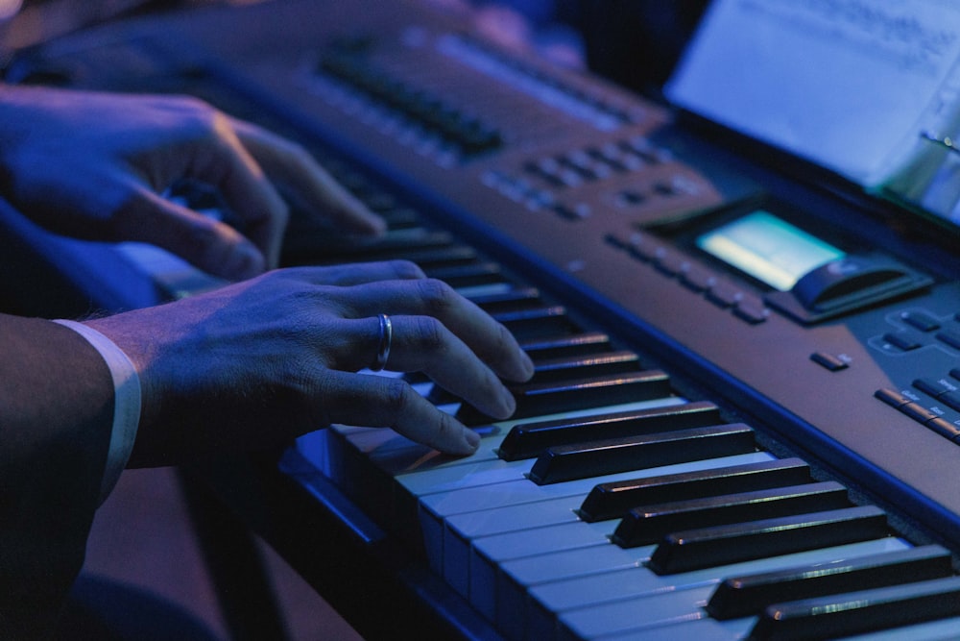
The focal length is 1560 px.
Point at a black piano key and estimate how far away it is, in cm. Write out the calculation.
Pixel: (828, 579)
Opposite edges: (707, 604), (948, 556)
Apparent span = sqrt((948 - 707)**2 + (604 - 556)**2) = 246 px
Actual span ~ 8.1 cm
Distance = focal length * actual span / apparent span = 1560 * 8.1 / 246 = 51.4 cm
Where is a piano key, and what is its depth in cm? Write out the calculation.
Pixel: (517, 495)
Opposite edges: (422, 527), (768, 455)
Apparent span = sqrt((768 - 422)**2 + (527 - 455)**2) = 353 px
Actual span ~ 12.4 cm
Distance = focal length * actual span / apparent span = 1560 * 12.4 / 353 = 54.8 cm
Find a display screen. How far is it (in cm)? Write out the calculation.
Pixel: (767, 249)
Opposite edges: (698, 237), (842, 257)
Apparent span = sqrt((842 - 698)**2 + (257 - 237)**2) = 145 px
Actual span ~ 6.5 cm
Distance = focal length * actual span / apparent span = 1560 * 6.5 / 145 = 69.9 cm
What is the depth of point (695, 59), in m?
0.794
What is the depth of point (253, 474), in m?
0.629
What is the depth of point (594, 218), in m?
0.732
